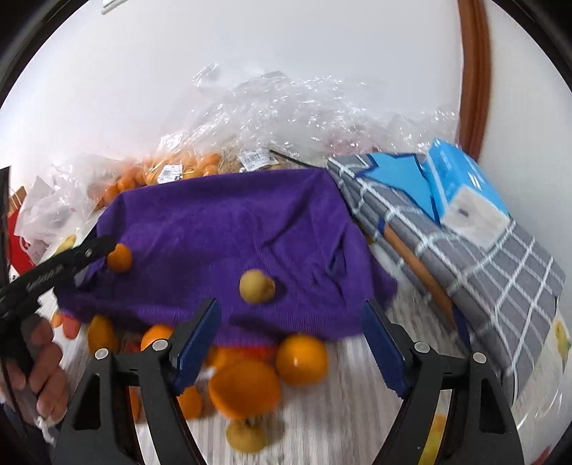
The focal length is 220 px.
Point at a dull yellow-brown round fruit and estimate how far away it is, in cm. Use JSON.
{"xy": [257, 288], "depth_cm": 15.9}
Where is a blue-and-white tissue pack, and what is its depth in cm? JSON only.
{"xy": [469, 205], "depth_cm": 16.8}
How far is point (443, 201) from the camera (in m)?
0.198
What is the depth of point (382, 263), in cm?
20.4
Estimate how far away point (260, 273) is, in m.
0.166
